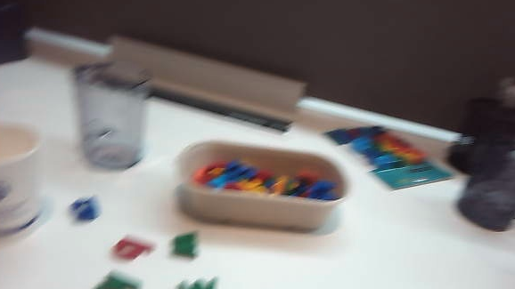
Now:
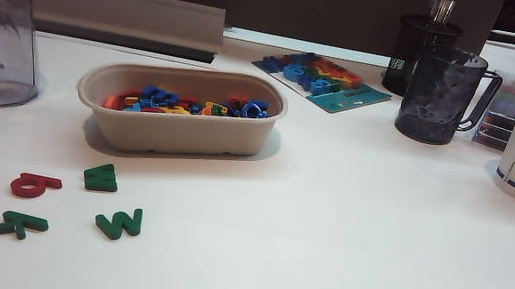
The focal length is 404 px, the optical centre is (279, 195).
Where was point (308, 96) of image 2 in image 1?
[373, 170]
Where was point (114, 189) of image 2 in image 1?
[194, 258]
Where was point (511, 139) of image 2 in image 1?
out of view
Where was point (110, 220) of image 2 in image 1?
[189, 287]
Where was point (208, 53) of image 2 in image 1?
[285, 123]
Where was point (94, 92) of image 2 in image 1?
[188, 165]
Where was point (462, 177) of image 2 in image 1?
out of view
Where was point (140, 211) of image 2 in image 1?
[213, 281]
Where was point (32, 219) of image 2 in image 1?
[128, 282]
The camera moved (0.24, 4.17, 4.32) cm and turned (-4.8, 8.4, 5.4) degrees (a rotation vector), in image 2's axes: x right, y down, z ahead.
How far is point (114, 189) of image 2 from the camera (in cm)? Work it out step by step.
In image 1: (194, 258)
Lens distortion: small
With the camera's turn undone = (194, 258) rotated by (4.8, -8.4, -5.4) degrees = (136, 236)
Disparity in y = 236 - 189 = 47 px
Pixels from centre = 236 - 195 = 41 px
Depth = (focal length × move down - pixels from centre × move ahead) / disparity = (404 × 4.17 - 41 × 4.32) / 47 = (1684.68 - 177.12) / 47 = 1507.56 / 47 = 32.1 cm
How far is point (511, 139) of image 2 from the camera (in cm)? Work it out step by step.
In image 1: out of view, so can't triangulate
Depth by eye ≈ 41.6 cm
